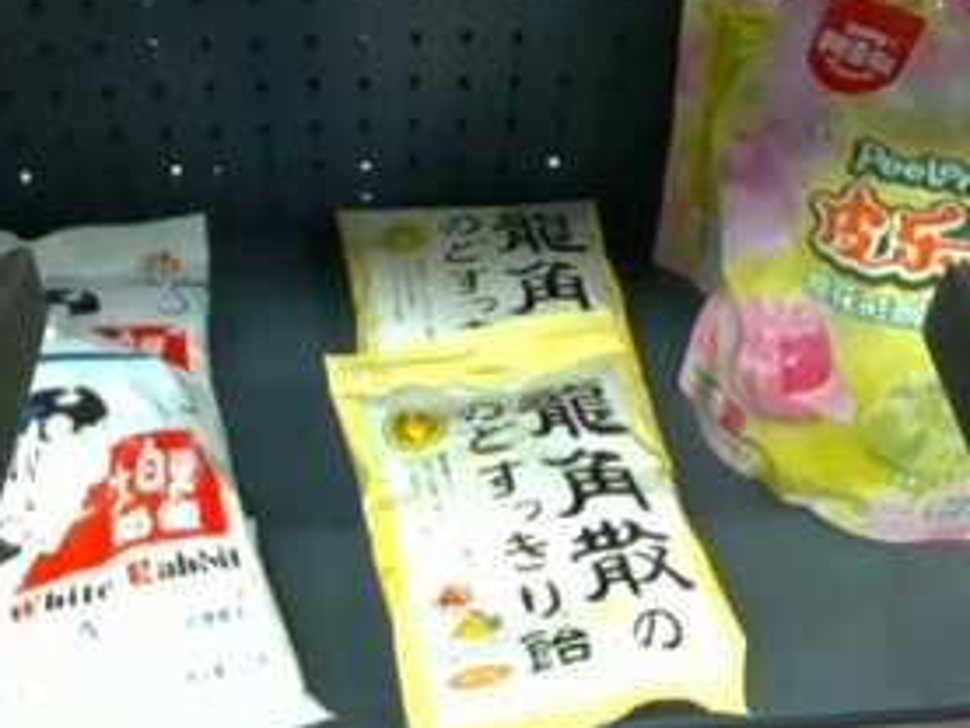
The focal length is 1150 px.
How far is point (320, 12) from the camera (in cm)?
43.8
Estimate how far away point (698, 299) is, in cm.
48.7
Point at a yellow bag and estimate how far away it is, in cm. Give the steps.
Pixel: (562, 614)
Edges: (381, 569), (679, 504)
Size in pixels = √((679 - 381)² + (569 - 504)²) = 305 px
Real size ≈ 10.3 cm
Depth = focal length · real size / size in pixels = 1150 · 10.3 / 305 = 38.8 cm
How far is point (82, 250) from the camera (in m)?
0.464
